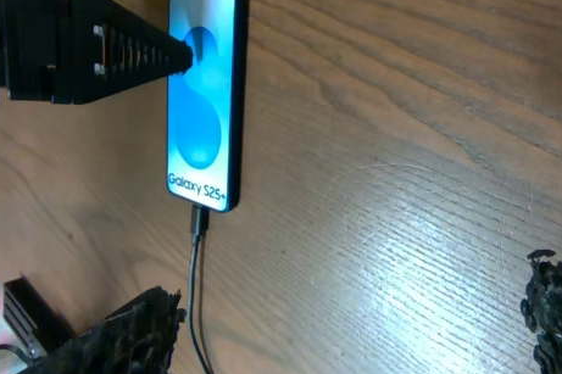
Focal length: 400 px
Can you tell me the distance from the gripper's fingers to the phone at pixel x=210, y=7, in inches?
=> About 9 in.
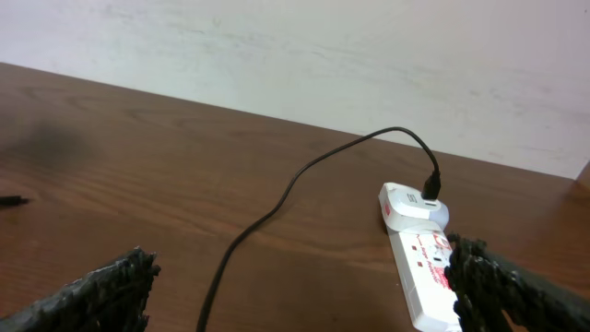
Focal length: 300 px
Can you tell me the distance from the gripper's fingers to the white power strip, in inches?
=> About 11 in.
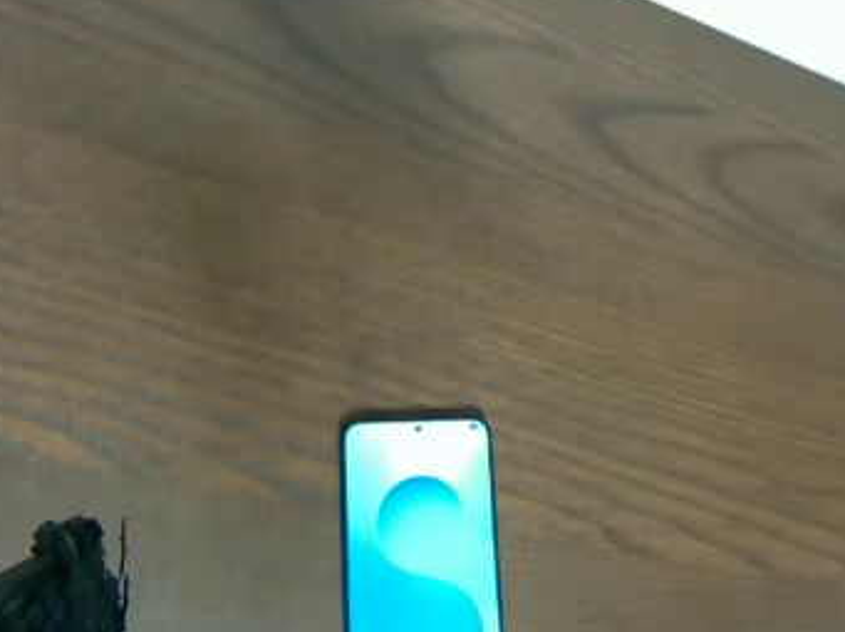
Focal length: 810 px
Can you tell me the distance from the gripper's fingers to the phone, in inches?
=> About 12 in.
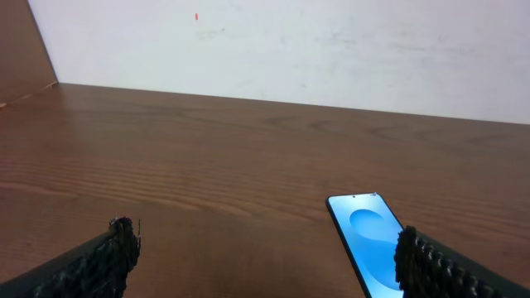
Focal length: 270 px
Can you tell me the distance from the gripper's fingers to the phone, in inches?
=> About 10 in.
